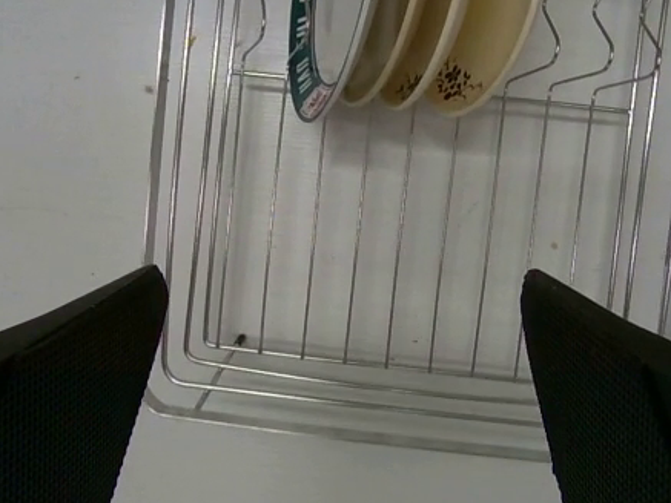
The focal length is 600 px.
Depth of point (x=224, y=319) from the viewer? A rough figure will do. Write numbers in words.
Four hundred fifty-nine millimetres.

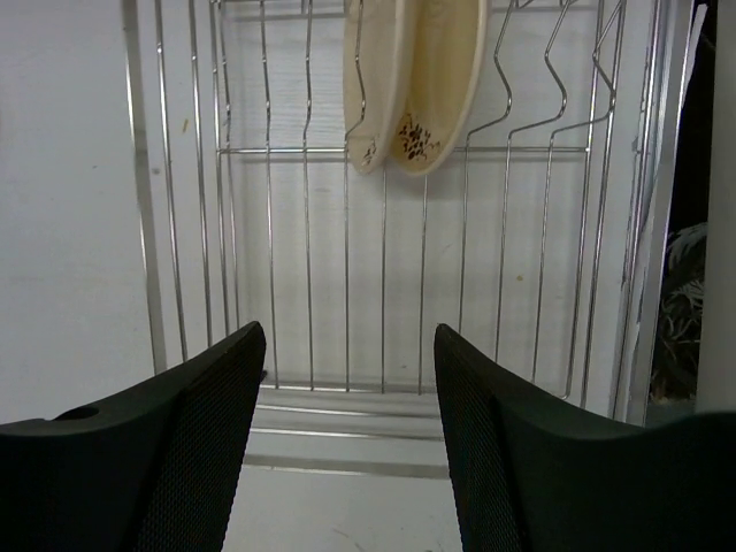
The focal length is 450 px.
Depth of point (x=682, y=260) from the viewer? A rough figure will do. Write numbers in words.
Three hundred seventy-four millimetres.

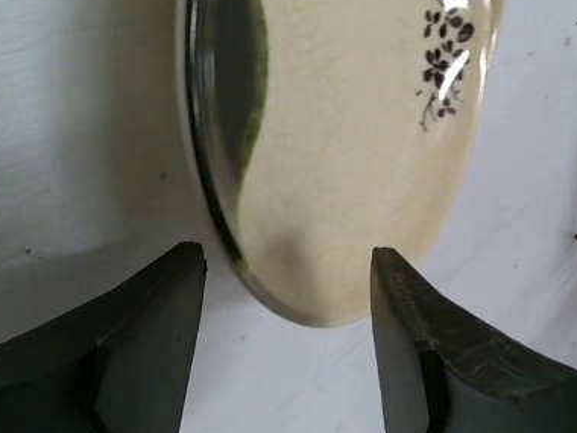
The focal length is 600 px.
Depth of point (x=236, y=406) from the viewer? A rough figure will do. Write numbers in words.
Two hundred four millimetres.

